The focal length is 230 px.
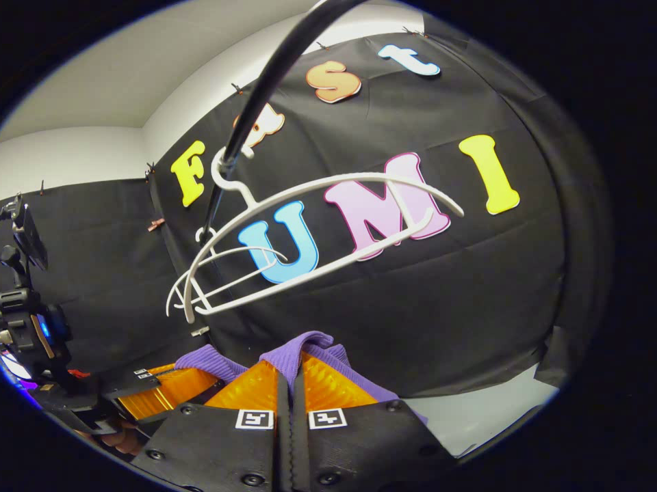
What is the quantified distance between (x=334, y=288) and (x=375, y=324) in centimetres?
22.9

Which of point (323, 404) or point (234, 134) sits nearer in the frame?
point (323, 404)

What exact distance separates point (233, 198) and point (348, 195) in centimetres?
47.1

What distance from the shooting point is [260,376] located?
95mm

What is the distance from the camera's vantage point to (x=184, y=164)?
0.84 meters

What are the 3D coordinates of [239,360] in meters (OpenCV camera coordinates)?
(-0.466, 0.734, 0.991)

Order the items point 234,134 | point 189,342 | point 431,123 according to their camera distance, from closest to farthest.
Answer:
point 234,134 < point 431,123 < point 189,342

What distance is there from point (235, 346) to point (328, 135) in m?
1.19

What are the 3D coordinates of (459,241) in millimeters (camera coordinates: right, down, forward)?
(425, -18, 612)

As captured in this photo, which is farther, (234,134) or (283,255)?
(283,255)

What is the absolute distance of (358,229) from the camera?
69.2cm

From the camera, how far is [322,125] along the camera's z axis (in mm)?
670

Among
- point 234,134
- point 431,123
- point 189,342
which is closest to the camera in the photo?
point 234,134

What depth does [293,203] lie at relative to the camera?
744 mm

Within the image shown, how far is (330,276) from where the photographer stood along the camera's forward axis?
0.76 metres

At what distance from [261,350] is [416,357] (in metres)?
0.73

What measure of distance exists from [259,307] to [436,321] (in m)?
0.72

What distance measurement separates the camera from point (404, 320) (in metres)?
0.73

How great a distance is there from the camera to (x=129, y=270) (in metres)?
0.78

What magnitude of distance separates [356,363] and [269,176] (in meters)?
0.95

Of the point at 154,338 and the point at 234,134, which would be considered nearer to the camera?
the point at 234,134

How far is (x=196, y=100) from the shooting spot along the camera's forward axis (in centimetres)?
104.8

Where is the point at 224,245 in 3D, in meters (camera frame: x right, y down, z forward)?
(-0.447, -0.003, 0.871)
